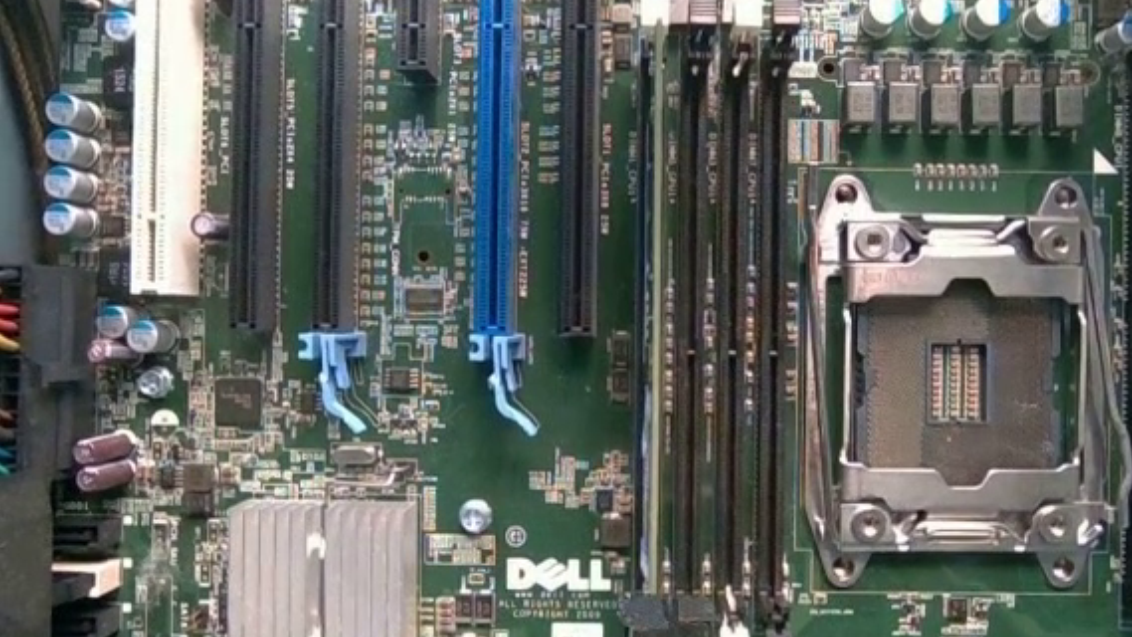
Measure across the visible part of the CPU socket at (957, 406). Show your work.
True size ≈ 8.4 cm
Endpoints: (956, 551), (959, 215)
Size in the image = sqrt((959 - 956)^2 + (551 - 215)^2) = 336 px
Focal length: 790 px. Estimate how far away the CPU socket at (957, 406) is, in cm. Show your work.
Depth = focal length * true size / size in the image = 790 * 8.4 / 336 = 19.8 cm
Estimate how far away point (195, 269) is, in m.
0.20
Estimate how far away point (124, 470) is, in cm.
19.6
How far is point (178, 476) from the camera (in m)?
0.20
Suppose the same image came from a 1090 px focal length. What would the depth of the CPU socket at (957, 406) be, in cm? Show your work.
Depth = focal length * true size / size in the image = 1090 * 8.4 / 336 = 27.2 cm
